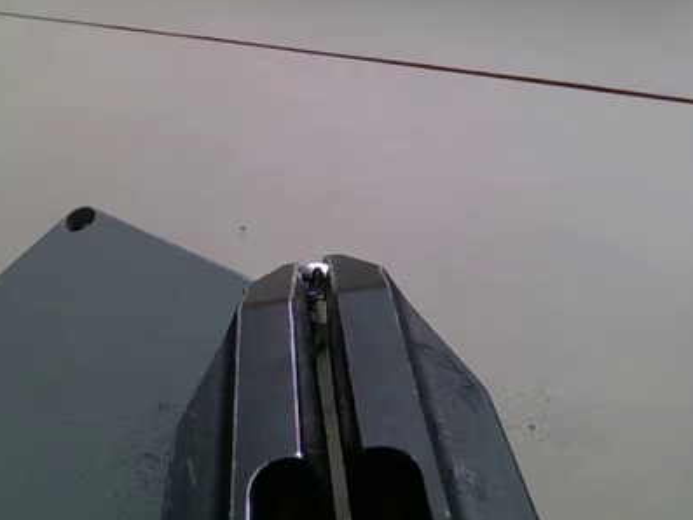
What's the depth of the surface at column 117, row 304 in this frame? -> ~0.13 meters
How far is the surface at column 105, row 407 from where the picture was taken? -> ~0.11 meters
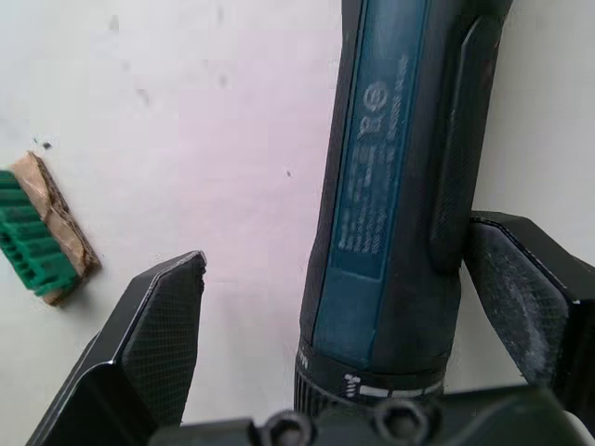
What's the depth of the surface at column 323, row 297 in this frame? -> ~0.09 meters
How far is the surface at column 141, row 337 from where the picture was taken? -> ~0.07 meters
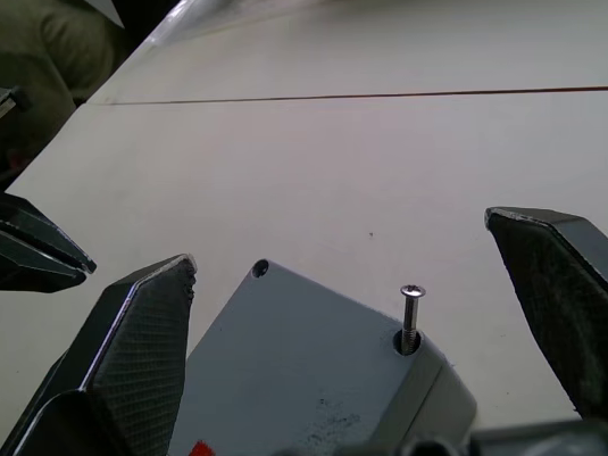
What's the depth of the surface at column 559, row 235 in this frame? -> ~0.07 meters
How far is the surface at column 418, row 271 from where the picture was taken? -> ~0.18 meters
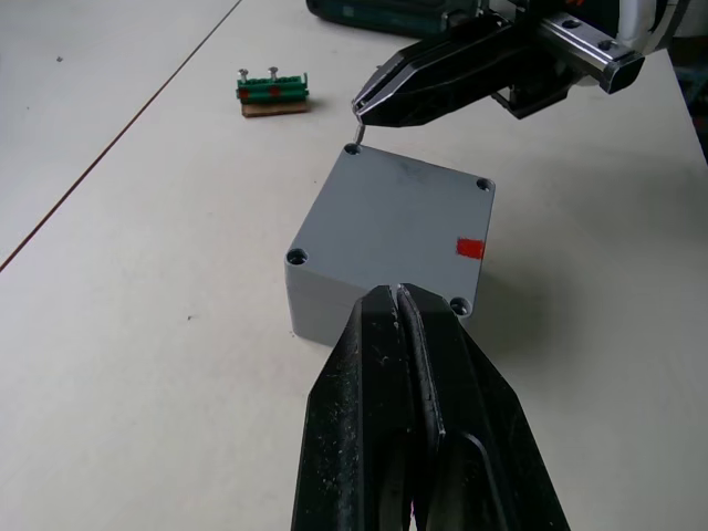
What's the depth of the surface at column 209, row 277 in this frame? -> ~0.22 meters
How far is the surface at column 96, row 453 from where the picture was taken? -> ~0.17 meters
